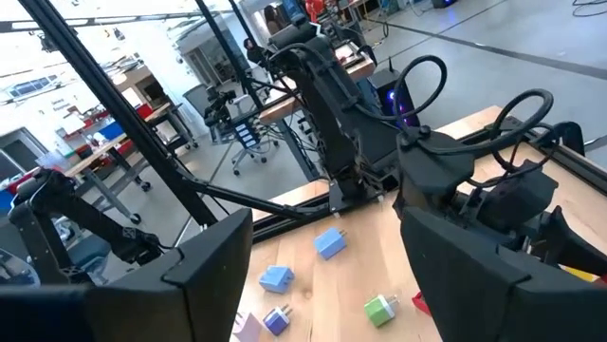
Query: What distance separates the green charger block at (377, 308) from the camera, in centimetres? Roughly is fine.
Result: The green charger block at (377, 308) sits about 44 centimetres away.
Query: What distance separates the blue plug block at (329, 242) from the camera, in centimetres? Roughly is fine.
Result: The blue plug block at (329, 242) sits about 61 centimetres away.
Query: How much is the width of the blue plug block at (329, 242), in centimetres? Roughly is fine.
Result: That'd be about 6 centimetres.
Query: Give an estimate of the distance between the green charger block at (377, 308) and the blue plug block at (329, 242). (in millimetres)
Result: It's about 187 millimetres.
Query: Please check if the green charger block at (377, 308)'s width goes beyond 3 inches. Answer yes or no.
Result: No
